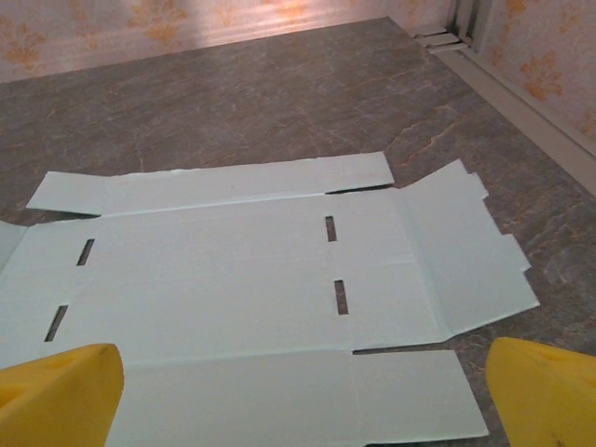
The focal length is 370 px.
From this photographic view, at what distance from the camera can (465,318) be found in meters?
0.17

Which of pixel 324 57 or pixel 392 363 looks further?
pixel 324 57

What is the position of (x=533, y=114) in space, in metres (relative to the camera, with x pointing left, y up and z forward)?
(-0.196, 0.090, 0.306)

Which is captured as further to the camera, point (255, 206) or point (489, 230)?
point (255, 206)

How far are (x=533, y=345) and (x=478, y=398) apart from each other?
7.9 cm

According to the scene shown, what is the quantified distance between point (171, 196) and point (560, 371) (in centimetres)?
22.5

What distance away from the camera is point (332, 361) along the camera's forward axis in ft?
0.53

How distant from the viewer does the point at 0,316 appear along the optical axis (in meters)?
0.19

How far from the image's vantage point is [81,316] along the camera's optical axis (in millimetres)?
187

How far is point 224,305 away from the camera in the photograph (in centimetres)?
18.4

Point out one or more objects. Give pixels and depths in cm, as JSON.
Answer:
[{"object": "paper box", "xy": [232, 270], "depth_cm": 19.9}]

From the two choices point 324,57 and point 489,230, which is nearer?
point 489,230

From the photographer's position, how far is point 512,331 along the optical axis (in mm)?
164

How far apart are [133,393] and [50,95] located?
0.33 meters

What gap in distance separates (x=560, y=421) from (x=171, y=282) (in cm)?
17.5

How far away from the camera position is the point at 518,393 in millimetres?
82

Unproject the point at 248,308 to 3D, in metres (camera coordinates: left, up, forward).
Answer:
(0.027, -0.044, 0.182)

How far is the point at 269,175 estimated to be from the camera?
9.82 inches
